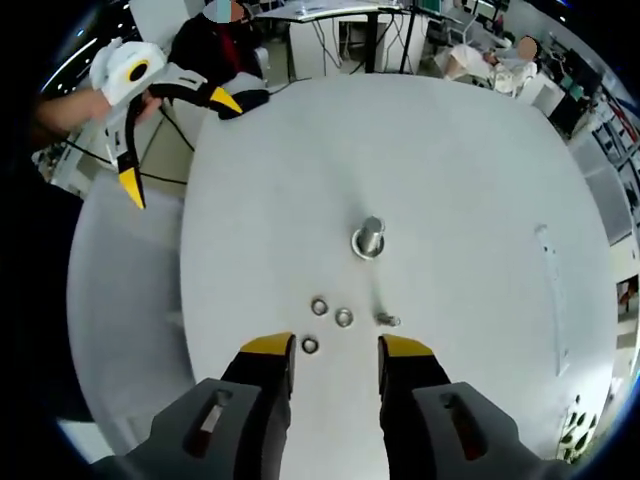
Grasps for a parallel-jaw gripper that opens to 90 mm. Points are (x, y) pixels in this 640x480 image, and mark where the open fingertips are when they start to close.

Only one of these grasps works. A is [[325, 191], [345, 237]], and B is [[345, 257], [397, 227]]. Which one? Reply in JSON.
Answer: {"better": "B", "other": "misses"}

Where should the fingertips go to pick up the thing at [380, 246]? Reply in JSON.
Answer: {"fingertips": [[339, 237], [398, 242]]}

